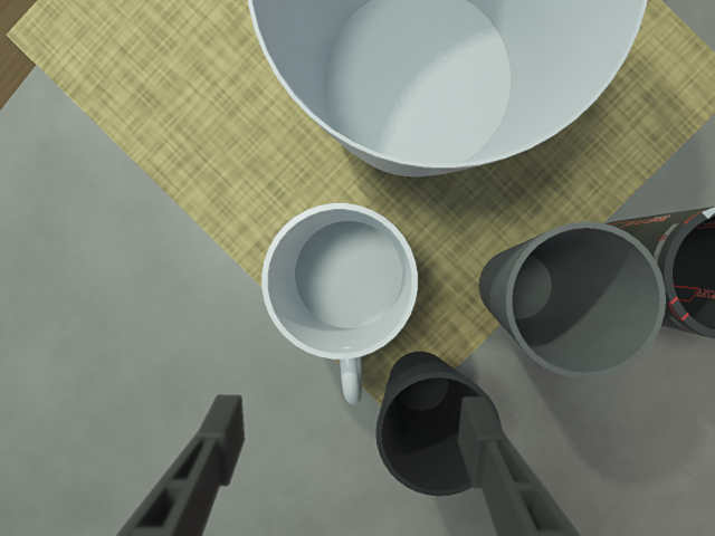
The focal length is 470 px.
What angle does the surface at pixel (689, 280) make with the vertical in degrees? 0
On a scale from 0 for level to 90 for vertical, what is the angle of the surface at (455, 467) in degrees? 84
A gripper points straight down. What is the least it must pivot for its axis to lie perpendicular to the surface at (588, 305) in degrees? 84
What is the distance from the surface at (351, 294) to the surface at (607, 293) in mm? 165
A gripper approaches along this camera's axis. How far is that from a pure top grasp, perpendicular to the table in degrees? 3
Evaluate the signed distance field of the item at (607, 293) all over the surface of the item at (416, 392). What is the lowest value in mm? 30
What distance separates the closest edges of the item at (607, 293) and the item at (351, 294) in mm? 44
